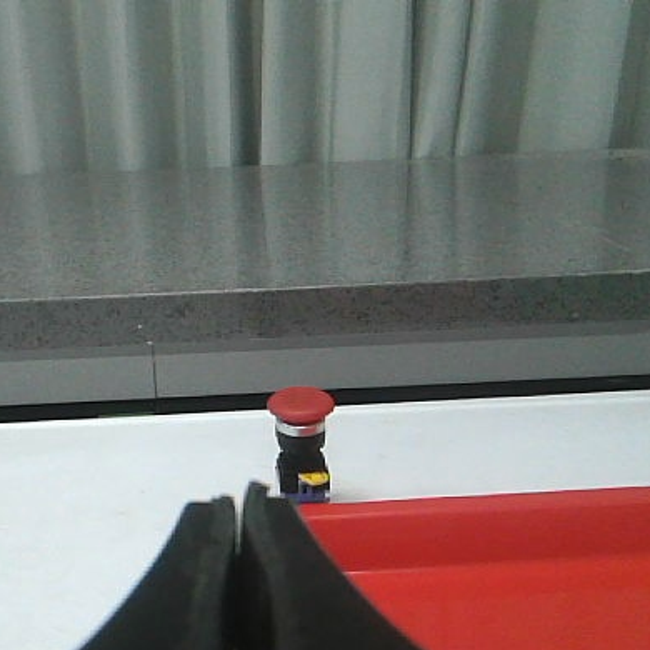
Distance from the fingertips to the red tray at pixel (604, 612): 35.1 cm.
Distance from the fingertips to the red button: 35.3 cm.
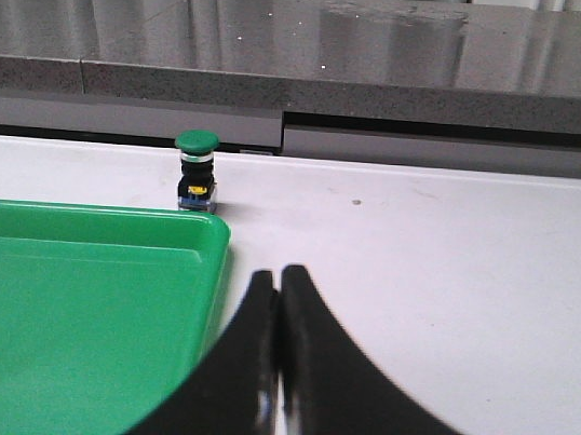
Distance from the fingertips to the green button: 35.0 cm.
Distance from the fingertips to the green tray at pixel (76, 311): 30.4 cm.
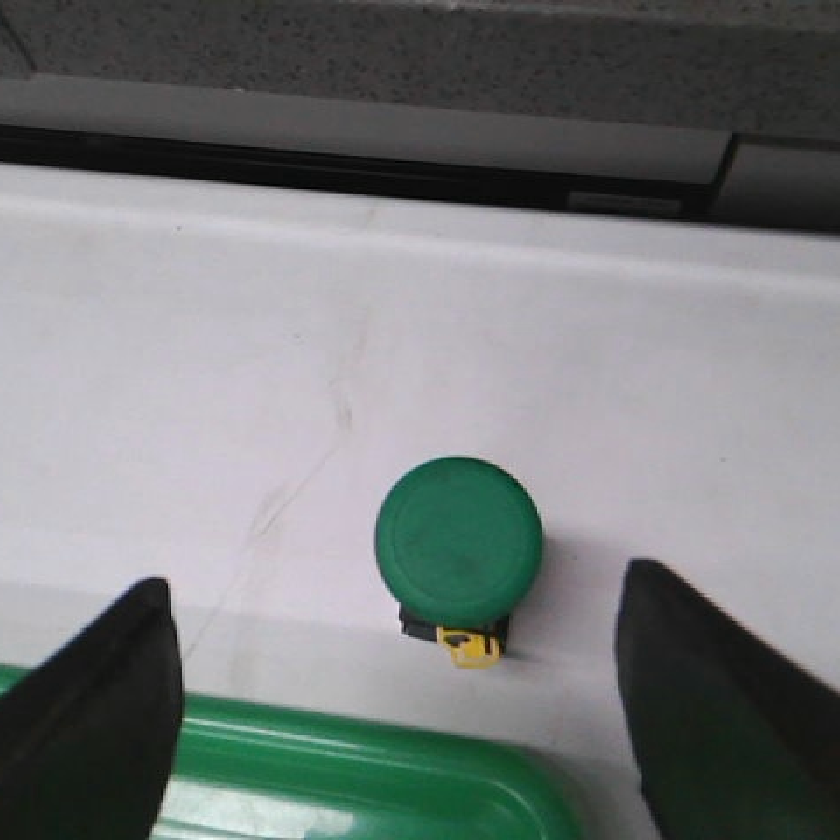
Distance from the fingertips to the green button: 6.9 cm.
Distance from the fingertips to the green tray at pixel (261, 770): 13.3 cm.
